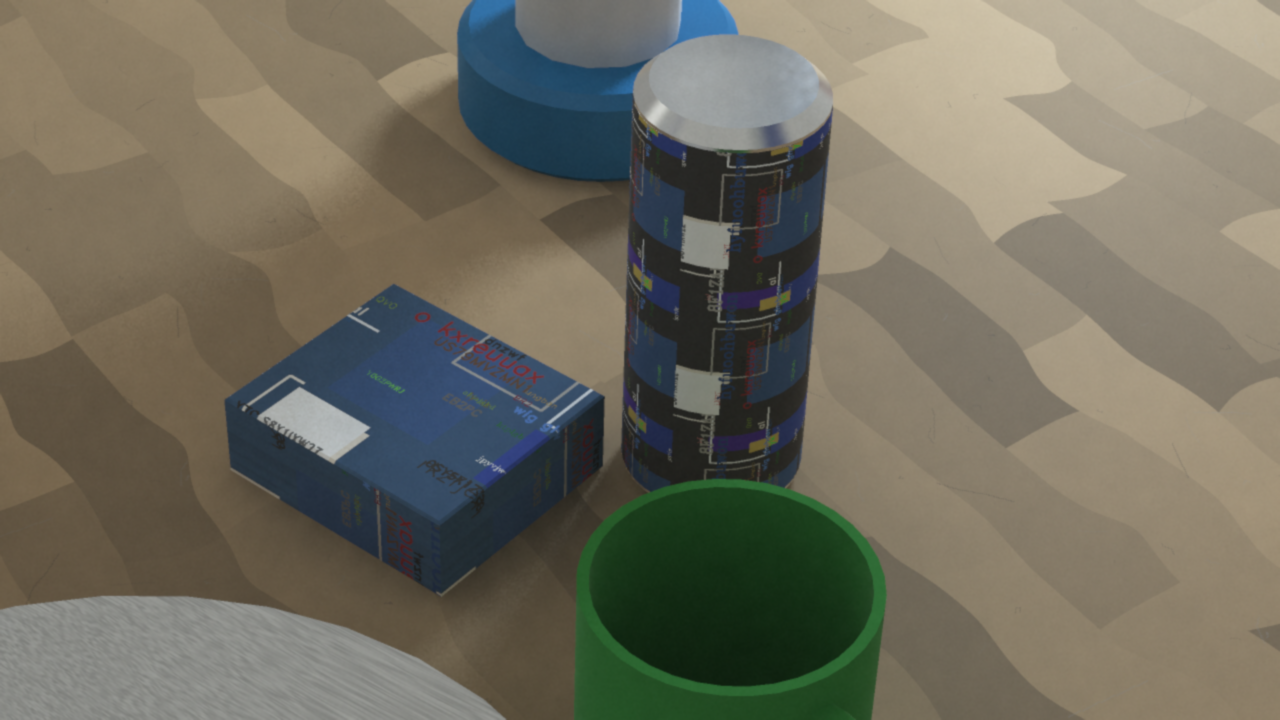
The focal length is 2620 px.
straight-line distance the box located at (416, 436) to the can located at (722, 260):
106 millimetres.
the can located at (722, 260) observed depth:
695 millimetres.
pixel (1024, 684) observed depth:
709 millimetres.
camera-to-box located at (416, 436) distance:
737 millimetres.
